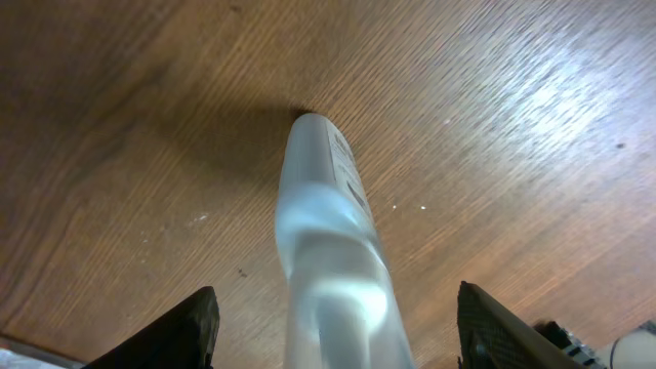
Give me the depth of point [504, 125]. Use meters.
I'd say 0.184 meters.
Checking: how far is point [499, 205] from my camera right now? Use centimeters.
I'd say 20.7 centimeters.
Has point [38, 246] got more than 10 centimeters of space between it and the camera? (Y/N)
Y
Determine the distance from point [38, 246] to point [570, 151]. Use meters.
0.330 meters
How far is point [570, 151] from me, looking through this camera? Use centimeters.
Its depth is about 19.2 centimeters.
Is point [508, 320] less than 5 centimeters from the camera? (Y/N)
N
